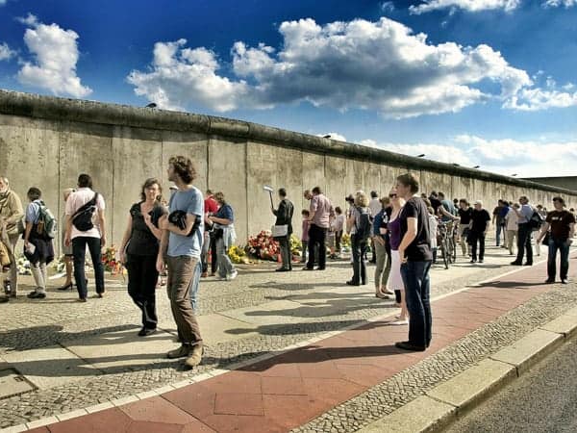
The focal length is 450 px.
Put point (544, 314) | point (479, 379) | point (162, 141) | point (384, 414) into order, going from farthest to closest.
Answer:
point (162, 141), point (544, 314), point (479, 379), point (384, 414)

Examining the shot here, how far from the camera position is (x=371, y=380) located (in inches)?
145

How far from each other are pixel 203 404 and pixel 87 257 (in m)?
7.11

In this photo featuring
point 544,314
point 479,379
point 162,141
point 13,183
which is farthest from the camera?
point 162,141

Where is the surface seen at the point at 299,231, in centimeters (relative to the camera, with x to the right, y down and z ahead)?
(34, 46, 1366)

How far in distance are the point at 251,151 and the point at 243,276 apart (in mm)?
4527

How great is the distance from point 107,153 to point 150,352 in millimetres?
6559

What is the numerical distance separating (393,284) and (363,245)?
8.42ft

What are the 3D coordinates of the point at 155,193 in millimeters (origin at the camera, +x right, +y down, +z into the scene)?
(-1445, -245, 4819)

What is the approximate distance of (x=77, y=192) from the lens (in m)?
6.32

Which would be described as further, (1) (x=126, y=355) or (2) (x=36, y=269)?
(2) (x=36, y=269)

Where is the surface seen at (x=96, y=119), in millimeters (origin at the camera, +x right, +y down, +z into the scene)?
(-4070, -2049, 9418)

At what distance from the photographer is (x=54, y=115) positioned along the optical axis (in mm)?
8889

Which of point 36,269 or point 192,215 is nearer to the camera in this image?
point 192,215

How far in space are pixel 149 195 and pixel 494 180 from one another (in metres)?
26.9

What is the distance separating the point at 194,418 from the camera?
9.77ft

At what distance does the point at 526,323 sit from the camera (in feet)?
18.3

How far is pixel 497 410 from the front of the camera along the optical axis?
3471 millimetres

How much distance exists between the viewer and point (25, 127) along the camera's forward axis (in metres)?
8.57

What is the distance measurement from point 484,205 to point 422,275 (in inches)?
924

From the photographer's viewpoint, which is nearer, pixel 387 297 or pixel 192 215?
pixel 192 215

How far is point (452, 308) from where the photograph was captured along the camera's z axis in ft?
20.6

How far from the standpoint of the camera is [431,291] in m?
7.59
